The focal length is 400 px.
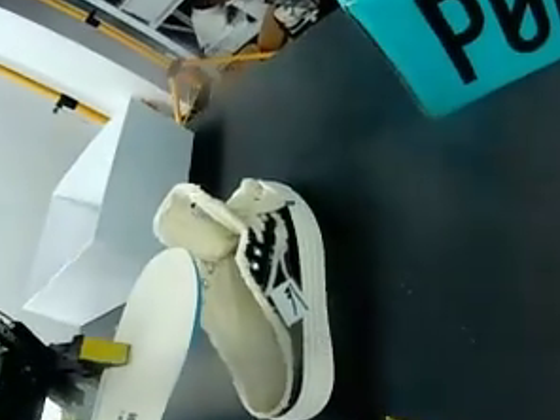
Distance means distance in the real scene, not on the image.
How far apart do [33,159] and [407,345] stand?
6.537ft

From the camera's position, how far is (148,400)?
24.9cm

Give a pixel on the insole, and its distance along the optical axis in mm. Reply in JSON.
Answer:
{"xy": [139, 390], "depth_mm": 258}

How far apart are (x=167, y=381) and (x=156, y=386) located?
11 millimetres

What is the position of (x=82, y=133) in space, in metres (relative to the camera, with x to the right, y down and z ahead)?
(-1.089, -0.475, 2.033)

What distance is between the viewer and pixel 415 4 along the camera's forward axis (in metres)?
0.27

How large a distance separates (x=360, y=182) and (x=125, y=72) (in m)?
2.20

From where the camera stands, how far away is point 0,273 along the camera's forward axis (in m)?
1.38

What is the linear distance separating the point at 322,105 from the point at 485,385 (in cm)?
37.4

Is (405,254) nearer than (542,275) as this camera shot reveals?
No

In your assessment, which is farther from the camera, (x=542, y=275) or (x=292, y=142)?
(x=292, y=142)

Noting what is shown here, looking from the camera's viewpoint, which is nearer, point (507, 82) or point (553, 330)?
point (553, 330)

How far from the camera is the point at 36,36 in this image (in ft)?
5.91

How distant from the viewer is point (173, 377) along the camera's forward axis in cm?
25.4

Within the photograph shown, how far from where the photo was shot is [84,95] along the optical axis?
2.20 metres

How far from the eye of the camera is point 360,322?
33.2 centimetres

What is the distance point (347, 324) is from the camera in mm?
341

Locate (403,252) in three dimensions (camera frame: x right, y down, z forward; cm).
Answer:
(10.8, 3.4, 33.4)
